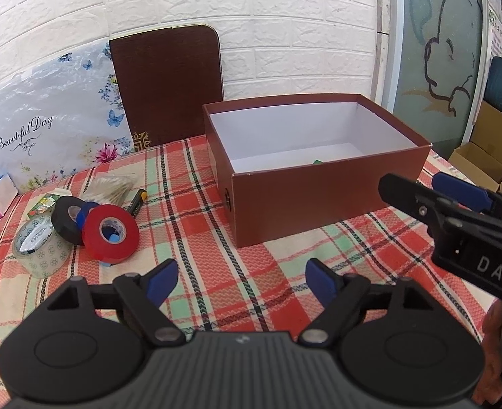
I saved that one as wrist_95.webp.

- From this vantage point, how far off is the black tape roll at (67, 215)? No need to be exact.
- 262mm.
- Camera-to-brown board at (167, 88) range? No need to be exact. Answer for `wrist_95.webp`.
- 434mm.
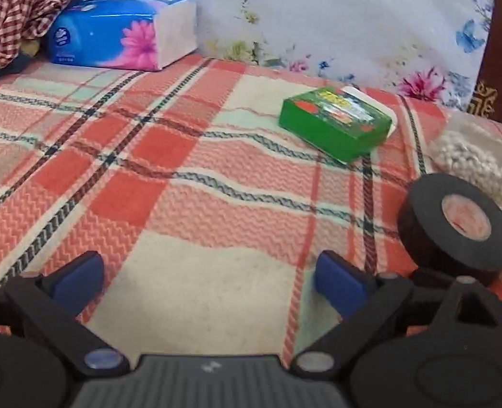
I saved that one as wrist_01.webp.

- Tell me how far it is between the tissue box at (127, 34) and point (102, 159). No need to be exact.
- 153mm.
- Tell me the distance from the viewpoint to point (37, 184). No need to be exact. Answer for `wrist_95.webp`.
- 413mm.
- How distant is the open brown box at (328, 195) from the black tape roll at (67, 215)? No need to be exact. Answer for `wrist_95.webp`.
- 323mm.
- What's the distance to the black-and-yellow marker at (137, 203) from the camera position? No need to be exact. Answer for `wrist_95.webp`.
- 336mm.
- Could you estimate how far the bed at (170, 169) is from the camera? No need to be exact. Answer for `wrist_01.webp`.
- 196mm.
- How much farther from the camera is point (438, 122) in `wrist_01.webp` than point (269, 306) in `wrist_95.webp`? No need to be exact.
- 68mm.
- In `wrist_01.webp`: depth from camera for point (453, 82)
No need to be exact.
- 337mm.
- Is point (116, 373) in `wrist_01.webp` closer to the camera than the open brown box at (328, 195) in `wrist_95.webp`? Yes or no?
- Yes.
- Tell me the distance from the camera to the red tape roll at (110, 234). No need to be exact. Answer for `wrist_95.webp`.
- 276mm.
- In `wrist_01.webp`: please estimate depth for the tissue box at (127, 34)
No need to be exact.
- 280mm.
